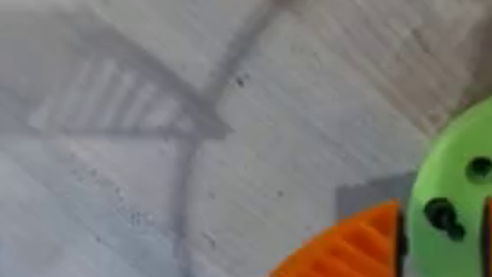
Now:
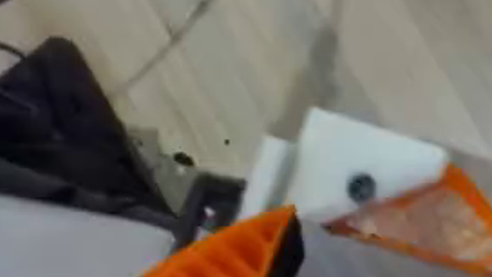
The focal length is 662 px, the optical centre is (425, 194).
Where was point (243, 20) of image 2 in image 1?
out of view
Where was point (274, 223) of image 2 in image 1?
on the gripper
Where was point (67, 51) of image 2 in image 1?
out of view
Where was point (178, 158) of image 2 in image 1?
out of view
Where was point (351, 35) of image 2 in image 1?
out of view
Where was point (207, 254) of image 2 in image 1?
on the gripper
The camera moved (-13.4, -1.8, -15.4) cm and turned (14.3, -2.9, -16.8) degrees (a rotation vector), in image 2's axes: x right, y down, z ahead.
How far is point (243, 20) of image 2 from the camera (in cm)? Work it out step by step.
In image 1: out of view, so can't triangulate
Depth by eye ≈ 41.6 cm
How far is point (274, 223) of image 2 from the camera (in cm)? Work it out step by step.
In image 1: it moves with the camera, so can't triangulate
Depth by eye ≈ 17.1 cm
